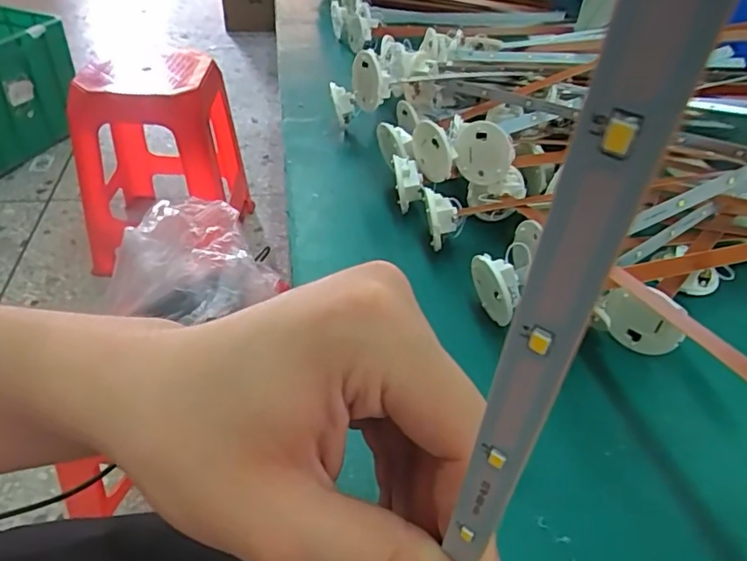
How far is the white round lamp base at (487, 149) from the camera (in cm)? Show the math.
Endpoints: (484, 120), (484, 185)
Real span ≈ 4.0 cm
Apparent span = 185 - 120 = 65 px
Focal length ≈ 560 px
Depth = focal length · real span / apparent span = 560 · 4.0 / 65 = 34.5 cm
